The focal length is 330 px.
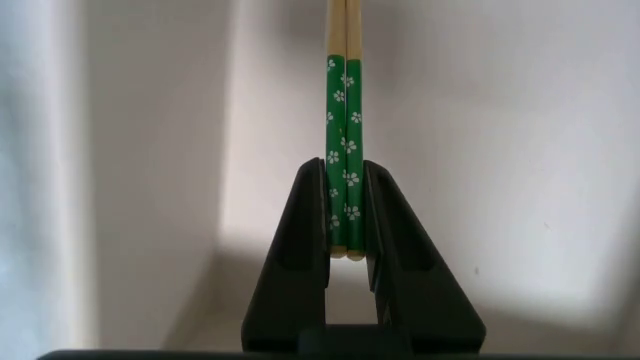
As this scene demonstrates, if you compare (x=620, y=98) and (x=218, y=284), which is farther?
(x=218, y=284)

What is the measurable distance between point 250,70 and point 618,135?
243mm

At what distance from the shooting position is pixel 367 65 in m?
0.22

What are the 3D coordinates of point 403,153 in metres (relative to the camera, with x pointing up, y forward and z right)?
(0.019, 0.232, 0.060)

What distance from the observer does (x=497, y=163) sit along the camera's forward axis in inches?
8.71

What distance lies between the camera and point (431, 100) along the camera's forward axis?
218 millimetres

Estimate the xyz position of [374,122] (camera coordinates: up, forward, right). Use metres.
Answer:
(0.040, 0.228, 0.039)

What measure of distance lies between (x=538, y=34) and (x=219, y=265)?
28.9cm

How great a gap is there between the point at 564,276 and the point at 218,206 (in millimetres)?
264

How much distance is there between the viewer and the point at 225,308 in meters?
0.29

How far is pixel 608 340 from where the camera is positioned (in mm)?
239

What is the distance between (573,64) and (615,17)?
2.9cm

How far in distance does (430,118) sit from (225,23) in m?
0.15

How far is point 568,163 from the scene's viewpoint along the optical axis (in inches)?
8.34

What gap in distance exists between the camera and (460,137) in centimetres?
22.1

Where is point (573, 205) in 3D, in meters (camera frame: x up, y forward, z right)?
(-0.017, 0.218, 0.172)

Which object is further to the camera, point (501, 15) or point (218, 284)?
point (218, 284)

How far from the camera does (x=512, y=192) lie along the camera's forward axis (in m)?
0.22

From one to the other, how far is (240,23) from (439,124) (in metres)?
0.15

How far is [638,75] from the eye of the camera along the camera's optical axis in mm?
189
